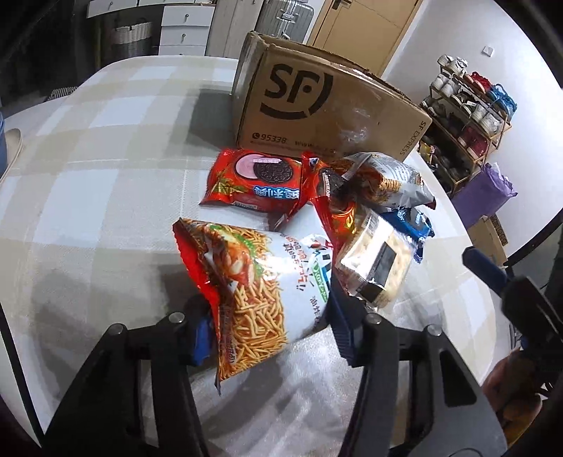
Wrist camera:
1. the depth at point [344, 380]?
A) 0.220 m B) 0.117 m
B
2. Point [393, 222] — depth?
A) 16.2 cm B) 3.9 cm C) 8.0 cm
A
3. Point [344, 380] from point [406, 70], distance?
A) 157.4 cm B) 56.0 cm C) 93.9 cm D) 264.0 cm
D
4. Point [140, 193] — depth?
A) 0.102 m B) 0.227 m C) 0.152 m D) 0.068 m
C
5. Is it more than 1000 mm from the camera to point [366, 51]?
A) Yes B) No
A
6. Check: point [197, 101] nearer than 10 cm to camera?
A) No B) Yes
A
